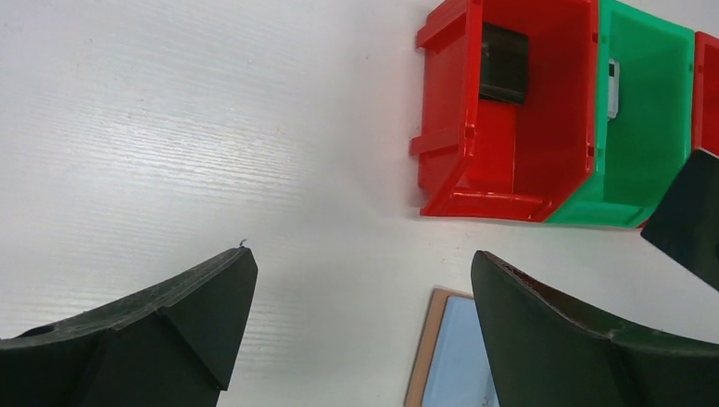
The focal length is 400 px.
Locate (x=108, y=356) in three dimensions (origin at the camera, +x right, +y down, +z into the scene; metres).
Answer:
(-0.044, 0.027, 0.071)

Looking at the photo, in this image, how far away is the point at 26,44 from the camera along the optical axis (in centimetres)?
24.4

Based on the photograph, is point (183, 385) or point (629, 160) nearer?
point (183, 385)

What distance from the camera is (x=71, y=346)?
6.3 centimetres

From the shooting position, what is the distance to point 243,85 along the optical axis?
0.287 meters

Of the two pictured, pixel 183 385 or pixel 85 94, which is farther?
pixel 85 94

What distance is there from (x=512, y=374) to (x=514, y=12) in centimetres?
30.7

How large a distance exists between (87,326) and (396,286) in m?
0.266

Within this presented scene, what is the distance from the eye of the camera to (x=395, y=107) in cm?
32.8

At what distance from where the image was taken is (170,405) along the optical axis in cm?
9.1

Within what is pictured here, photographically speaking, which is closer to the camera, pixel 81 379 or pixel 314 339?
pixel 81 379

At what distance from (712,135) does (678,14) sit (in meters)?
0.154

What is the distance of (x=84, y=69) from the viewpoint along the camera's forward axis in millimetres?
253

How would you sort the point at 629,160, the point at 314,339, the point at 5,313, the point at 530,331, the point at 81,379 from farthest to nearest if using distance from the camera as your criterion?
the point at 629,160 > the point at 314,339 > the point at 5,313 > the point at 530,331 > the point at 81,379

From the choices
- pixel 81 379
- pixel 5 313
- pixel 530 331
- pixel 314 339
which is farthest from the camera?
pixel 314 339

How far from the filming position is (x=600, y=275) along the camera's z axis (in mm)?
410

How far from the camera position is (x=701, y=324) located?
1.543ft

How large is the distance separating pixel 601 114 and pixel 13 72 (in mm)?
393

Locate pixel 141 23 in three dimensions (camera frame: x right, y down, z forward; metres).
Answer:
(-0.140, -0.116, 0.265)

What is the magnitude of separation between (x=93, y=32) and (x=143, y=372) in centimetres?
25.4

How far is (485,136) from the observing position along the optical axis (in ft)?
1.173

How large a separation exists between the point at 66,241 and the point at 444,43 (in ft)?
0.944

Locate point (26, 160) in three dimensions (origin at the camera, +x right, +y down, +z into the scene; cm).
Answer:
(-19.6, -2.5, 24.2)
